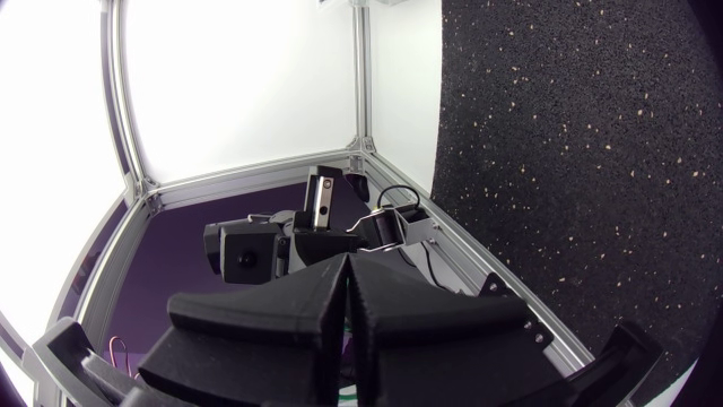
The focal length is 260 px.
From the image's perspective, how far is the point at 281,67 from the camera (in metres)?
0.66

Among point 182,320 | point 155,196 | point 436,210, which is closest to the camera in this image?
point 182,320

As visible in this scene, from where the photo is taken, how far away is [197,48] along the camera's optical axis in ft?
1.79

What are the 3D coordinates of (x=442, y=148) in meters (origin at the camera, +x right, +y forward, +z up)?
(0.174, 0.464, 0.080)

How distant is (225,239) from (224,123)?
0.62 metres

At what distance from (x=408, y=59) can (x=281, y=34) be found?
14.58 inches

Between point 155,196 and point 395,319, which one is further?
point 155,196

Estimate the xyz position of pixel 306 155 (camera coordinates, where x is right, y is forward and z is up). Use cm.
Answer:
(-14.1, 80.4, 11.2)

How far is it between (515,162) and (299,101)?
2.022ft

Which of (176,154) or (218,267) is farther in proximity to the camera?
(176,154)

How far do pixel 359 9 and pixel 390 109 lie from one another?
32.4 cm

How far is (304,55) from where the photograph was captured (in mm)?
667

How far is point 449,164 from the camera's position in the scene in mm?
456

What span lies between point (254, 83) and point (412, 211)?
1.823ft

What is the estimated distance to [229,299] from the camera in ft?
0.15

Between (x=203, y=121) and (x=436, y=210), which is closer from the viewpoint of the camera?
(x=436, y=210)

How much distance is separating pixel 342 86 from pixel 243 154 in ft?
1.22

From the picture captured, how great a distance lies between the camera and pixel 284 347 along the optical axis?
3.8 centimetres

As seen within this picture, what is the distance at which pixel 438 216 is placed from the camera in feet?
1.60

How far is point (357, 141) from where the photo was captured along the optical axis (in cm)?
82.4

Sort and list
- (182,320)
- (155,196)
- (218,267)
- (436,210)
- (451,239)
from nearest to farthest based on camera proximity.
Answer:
(182,320) → (218,267) → (451,239) → (436,210) → (155,196)

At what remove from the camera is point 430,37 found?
1.381 ft

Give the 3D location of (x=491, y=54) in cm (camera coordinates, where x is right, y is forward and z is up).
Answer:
(20.3, 29.2, 19.6)
